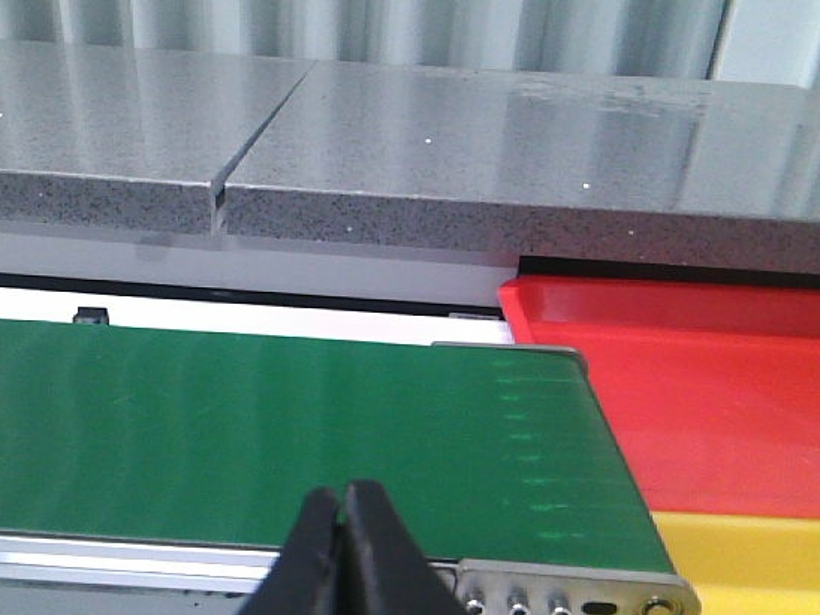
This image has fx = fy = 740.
Input: Report the distance the green conveyor belt at 83,430 lies ahead of the fingertips along the gripper's heading.
Output: ~6.9 in
Input: gripper has to go right for the green conveyor belt at 83,430?
Output: No
